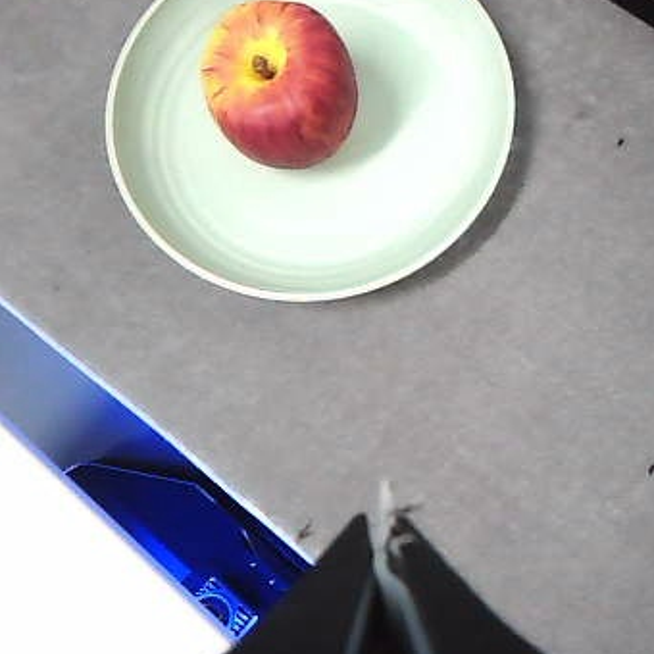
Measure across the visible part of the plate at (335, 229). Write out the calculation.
Real size ≈ 19.9 cm
Endpoints: (113, 164), (508, 65)
Size in pixels = √((508 - 113)² + (164 - 65)²) = 407 px
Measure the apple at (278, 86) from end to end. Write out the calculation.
Real size ≈ 7.1 cm
Endpoints: (278, 0), (278, 166)
Size in pixels = 166 - 0 = 166 px
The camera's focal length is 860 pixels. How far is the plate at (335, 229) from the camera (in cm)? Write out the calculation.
Depth = focal length · real size / size in pixels = 860 · 19.9 / 407 = 42.0 cm
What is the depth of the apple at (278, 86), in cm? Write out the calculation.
Depth = focal length · real size / size in pixels = 860 · 7.1 / 166 = 36.8 cm
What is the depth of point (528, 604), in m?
0.387
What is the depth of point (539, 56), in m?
0.451
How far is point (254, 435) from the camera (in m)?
0.409
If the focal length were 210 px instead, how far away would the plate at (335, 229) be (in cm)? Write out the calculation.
Depth = focal length · real size / size in pixels = 210 · 19.9 / 407 = 10.3 cm
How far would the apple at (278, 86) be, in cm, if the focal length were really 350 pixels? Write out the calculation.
Depth = focal length · real size / size in pixels = 350 · 7.1 / 166 = 15.0 cm
